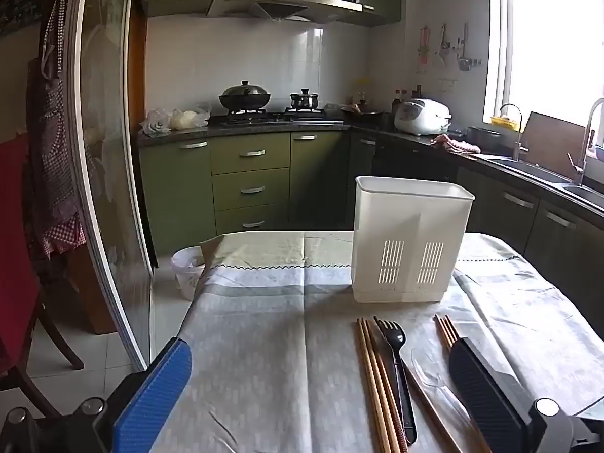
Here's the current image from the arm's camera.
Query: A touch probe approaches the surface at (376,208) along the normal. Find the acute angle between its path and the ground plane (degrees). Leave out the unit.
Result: 3
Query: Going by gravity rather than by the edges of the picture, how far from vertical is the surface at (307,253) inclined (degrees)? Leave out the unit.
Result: 90
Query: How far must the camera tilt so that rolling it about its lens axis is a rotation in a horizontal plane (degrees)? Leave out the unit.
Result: 66
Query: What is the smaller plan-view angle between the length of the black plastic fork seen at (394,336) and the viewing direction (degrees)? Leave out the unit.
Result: 2
